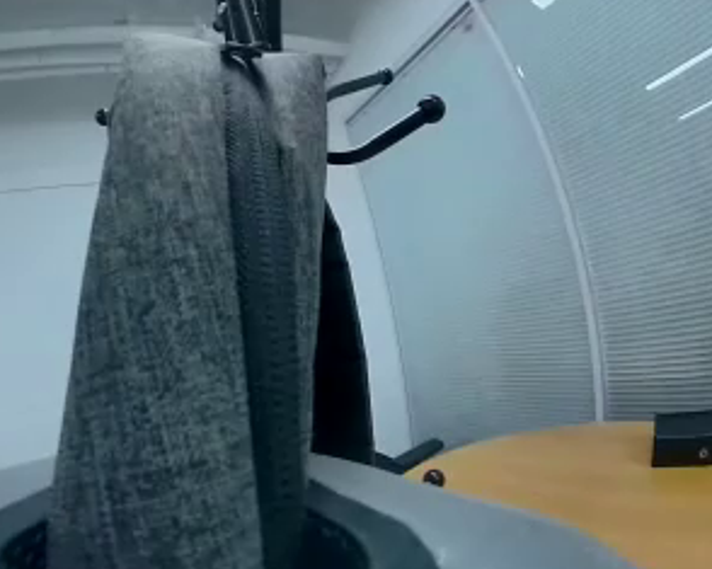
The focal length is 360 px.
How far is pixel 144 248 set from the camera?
0.220ft

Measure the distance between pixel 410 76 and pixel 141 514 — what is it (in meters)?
1.995

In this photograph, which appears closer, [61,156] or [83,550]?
[83,550]

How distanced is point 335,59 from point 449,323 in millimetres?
1577

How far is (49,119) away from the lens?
140.4 cm

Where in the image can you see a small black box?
(698,437)

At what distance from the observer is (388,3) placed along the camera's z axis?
1684 mm

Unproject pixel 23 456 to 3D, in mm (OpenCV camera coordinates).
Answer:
(-1471, 888, 1154)

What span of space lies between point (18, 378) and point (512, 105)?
2.447 meters

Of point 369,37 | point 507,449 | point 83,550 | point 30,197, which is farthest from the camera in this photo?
point 369,37

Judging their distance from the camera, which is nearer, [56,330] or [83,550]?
[83,550]

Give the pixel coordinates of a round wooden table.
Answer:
[655, 516]

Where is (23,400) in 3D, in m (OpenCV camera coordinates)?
(-1.491, 0.604, 1.193)

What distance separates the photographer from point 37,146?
4.447ft

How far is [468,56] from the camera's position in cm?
146.8

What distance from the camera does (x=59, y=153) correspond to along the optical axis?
1.426 m

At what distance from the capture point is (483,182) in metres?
1.572

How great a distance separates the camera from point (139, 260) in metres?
0.066

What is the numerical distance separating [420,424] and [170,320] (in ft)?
7.113
